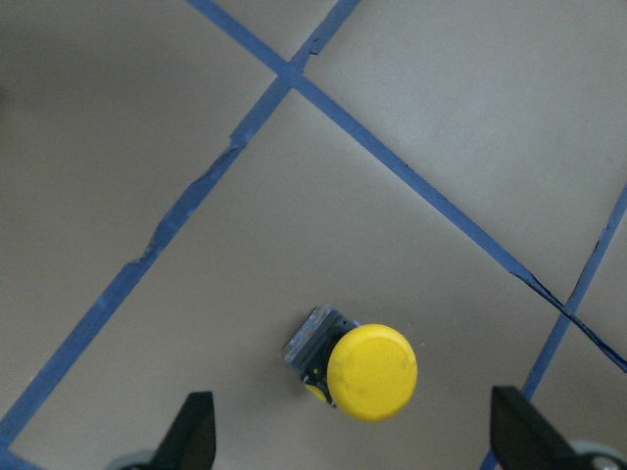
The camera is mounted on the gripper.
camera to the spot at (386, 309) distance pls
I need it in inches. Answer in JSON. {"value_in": 10.5}
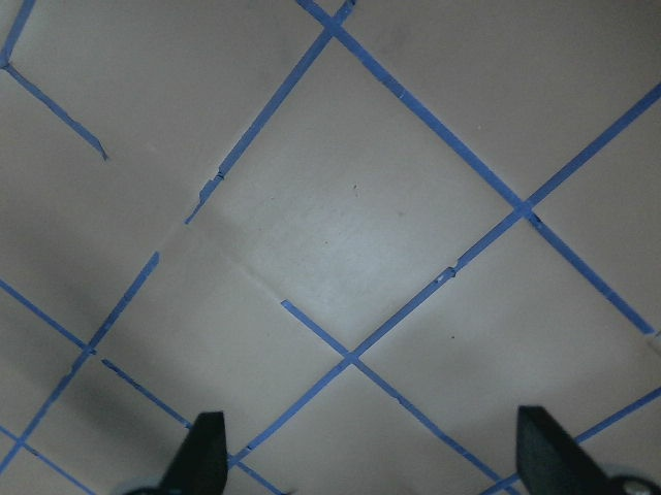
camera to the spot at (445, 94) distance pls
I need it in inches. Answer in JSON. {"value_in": 16.6}
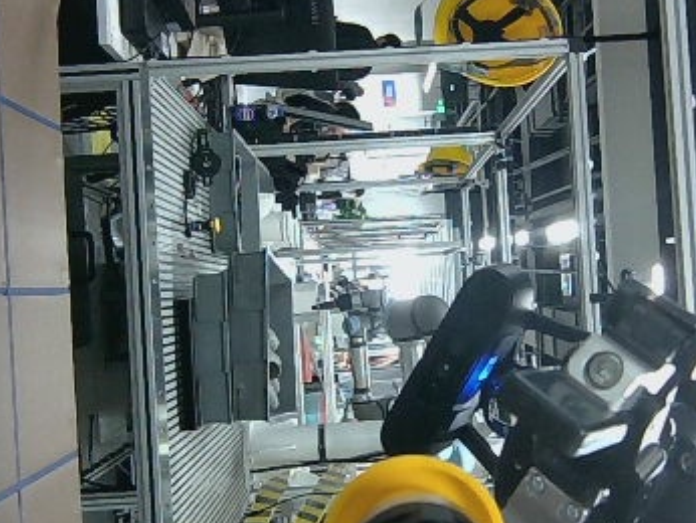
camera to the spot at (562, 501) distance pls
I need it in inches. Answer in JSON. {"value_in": 10.3}
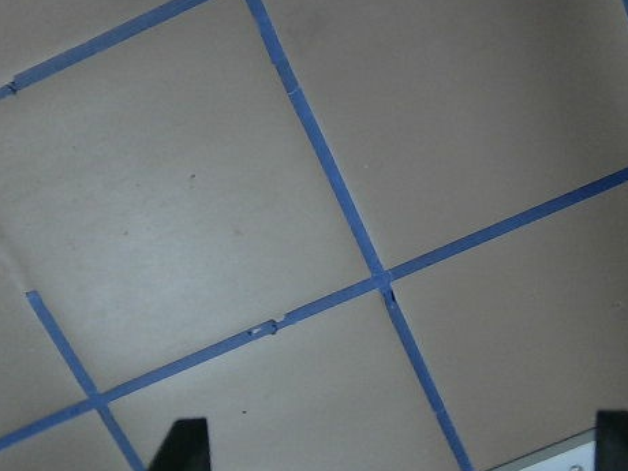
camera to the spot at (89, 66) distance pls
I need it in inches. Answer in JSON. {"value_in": 17.5}
